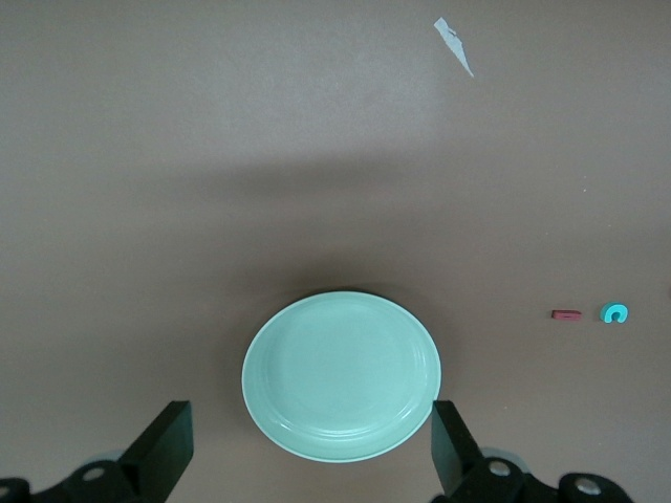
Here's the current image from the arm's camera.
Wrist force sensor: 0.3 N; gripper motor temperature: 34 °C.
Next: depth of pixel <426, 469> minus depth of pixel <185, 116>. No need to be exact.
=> About 13cm.
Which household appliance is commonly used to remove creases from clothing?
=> An iron.
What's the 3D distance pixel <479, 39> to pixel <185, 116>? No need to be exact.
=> approx 26cm
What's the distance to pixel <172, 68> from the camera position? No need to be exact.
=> About 33cm.
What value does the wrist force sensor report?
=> The wrist force sensor reports 0.3 N.
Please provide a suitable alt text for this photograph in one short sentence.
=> A round turquoise plate lies between two black gripper fingers on a plain surface.
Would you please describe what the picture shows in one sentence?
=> The picture shows a pale turquoise plate on a greyish-brown surface, with a small red piece and a small blue arch-shaped piece to the right, a torn white scrap near the top, and two black gripper fingers at the bottom.
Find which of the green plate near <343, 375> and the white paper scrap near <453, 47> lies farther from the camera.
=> the green plate
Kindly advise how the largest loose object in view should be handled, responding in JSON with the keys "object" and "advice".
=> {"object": "plate", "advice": "Grasp it gently by the rim, keep it level while lifting, and set it down softly."}
